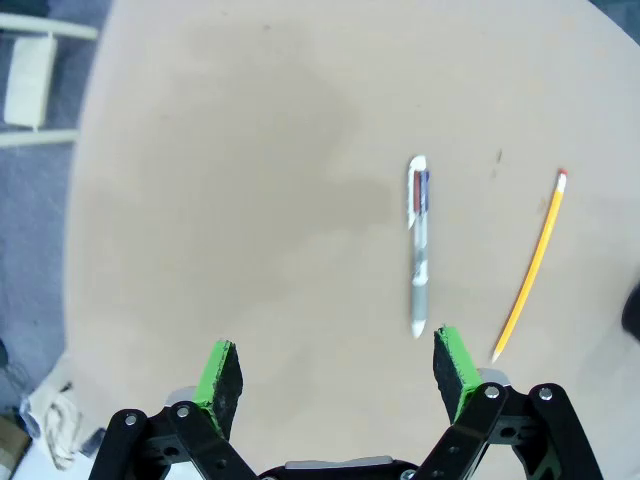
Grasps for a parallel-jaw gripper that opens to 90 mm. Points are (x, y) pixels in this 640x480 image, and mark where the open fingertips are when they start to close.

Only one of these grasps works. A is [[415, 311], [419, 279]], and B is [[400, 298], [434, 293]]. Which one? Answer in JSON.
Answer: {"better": "B", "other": "too_narrow"}

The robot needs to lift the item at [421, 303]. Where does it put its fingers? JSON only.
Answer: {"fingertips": [[380, 279], [452, 293]]}

